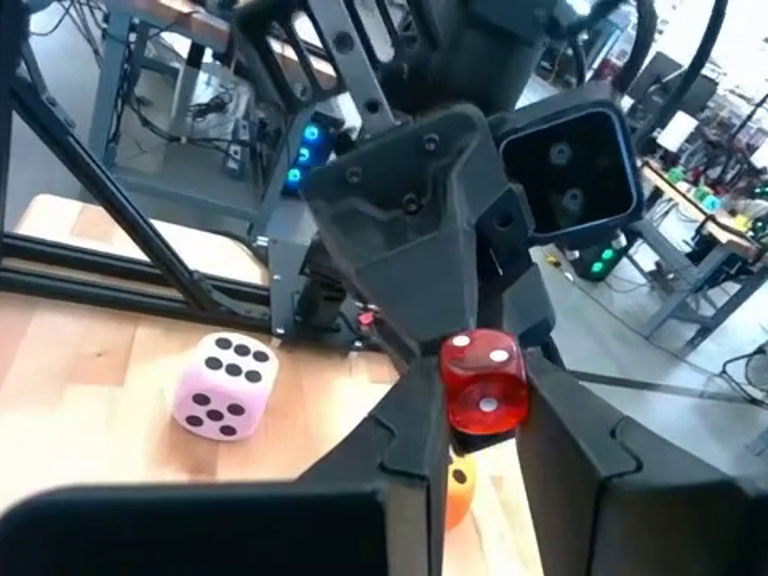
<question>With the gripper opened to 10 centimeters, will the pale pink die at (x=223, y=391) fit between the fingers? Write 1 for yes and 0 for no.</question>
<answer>1</answer>
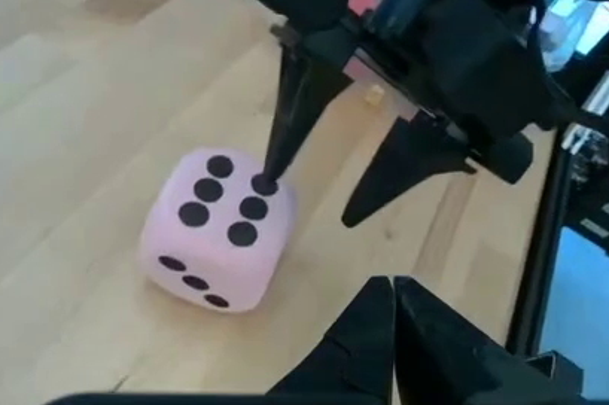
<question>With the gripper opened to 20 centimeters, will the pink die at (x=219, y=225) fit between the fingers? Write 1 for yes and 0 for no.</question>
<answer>1</answer>
